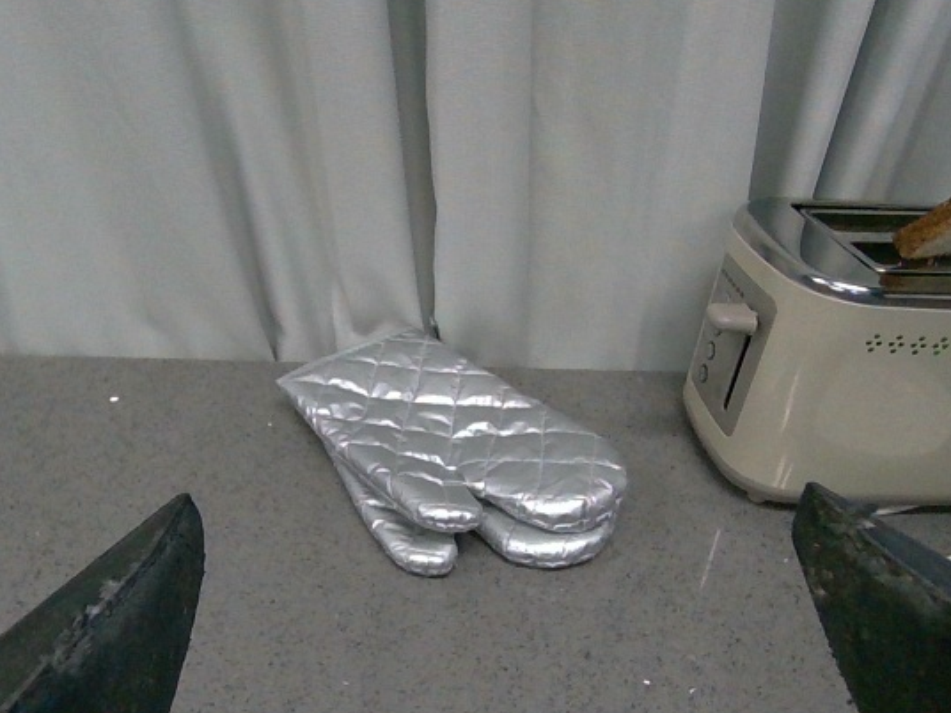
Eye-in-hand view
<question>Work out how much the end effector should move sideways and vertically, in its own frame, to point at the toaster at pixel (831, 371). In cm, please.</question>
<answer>Go 24.8 centimeters to the right and 15.0 centimeters down.</answer>
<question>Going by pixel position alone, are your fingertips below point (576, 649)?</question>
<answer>No.</answer>
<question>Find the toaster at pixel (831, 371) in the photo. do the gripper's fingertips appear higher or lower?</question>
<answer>The gripper's fingertips are lower in the photo.</answer>
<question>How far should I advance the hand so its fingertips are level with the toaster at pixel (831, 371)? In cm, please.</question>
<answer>Close to 30.9 centimeters.</answer>
